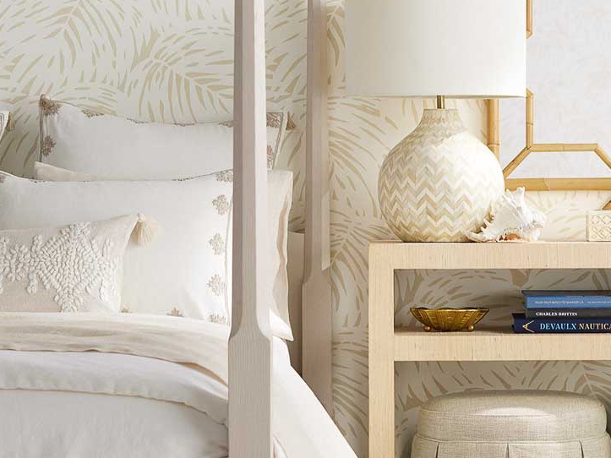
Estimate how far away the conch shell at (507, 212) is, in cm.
321.1
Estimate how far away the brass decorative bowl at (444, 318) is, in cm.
322.5
